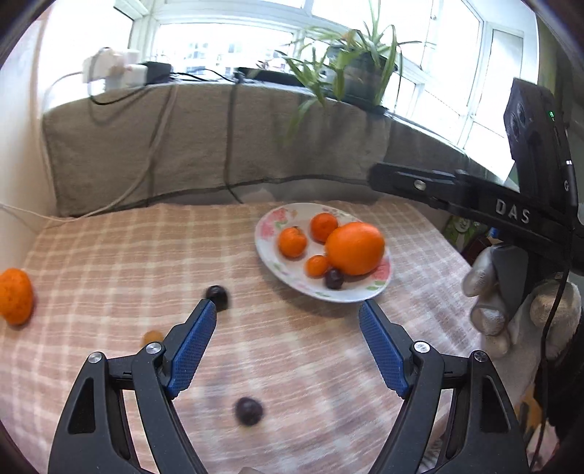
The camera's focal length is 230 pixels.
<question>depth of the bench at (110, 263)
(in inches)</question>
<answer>8.6</answer>
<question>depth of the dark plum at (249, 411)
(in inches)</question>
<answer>5.1</answer>
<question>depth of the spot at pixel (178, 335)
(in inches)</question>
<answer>3.2</answer>
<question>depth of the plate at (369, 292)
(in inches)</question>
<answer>9.2</answer>
